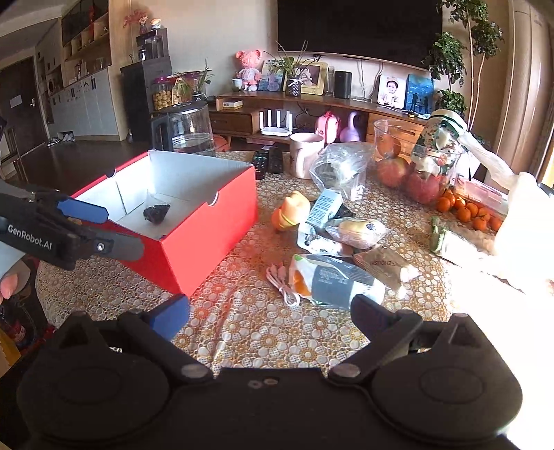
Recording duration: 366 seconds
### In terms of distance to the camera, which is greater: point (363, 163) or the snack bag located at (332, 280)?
Point (363, 163).

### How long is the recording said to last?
The recording is said to last 366 seconds.

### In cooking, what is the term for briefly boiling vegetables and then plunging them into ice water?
Blanching

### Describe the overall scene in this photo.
A robot gripper is reaching over a table with a patterned cloth in a home living room. The table holds an open box, packaged items, fruit and other household things. Behind it are a wooden cabinet, a large dark screen and some green plants.

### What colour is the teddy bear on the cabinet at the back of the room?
The teddy bear is pink.

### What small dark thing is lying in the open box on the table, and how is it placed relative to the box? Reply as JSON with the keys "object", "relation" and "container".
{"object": "small black item", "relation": "in", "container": "open box"}

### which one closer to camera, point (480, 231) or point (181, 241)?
Point (181, 241).

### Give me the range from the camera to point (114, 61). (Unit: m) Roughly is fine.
2.02 metres.

